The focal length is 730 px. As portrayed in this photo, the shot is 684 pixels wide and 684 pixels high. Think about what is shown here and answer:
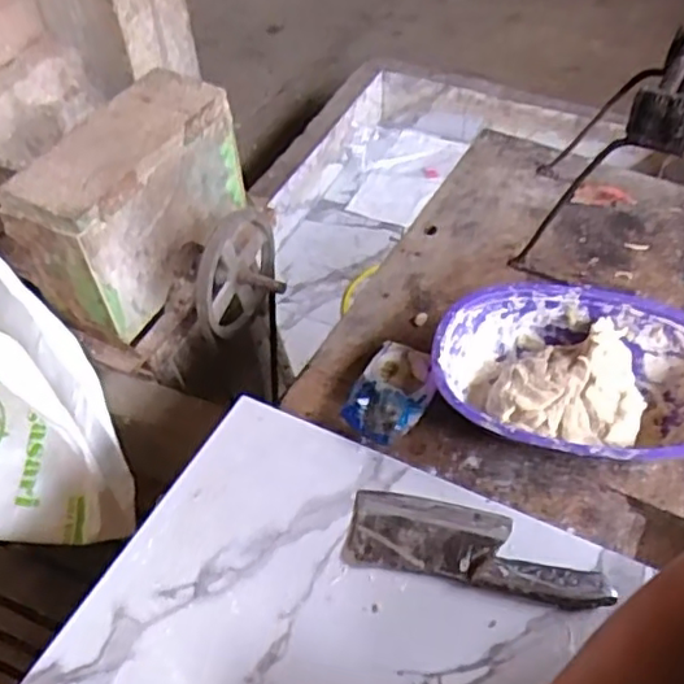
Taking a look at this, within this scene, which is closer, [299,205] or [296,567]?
[296,567]

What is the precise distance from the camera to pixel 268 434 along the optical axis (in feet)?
2.58

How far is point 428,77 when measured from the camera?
246.6cm

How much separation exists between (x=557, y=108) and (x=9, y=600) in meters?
2.03

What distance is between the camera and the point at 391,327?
903mm

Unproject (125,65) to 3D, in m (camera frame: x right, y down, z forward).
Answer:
(-0.547, -0.700, 1.964)

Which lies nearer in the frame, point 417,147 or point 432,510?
point 432,510

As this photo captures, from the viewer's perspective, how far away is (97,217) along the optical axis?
97.8cm

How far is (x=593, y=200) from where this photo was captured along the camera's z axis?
3.387ft

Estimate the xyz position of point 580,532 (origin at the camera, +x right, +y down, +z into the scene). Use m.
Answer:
(0.235, 0.187, 0.696)

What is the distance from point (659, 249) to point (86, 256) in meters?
0.76

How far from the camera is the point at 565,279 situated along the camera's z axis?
94.5 centimetres

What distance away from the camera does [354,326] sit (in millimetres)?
905

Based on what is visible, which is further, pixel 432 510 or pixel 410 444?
pixel 410 444

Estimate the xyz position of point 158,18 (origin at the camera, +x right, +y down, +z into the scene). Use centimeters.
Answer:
(-44.7, -79.5, 190.9)

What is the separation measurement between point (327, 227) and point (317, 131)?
0.33 m

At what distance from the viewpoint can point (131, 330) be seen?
1126 mm

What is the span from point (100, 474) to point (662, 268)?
81.0cm

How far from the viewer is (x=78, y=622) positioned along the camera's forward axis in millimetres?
670

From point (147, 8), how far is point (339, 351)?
135.9cm

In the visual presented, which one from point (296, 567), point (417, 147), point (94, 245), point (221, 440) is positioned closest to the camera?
point (296, 567)

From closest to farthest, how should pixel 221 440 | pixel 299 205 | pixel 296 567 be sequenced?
pixel 296 567 < pixel 221 440 < pixel 299 205

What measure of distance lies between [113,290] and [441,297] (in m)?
0.46
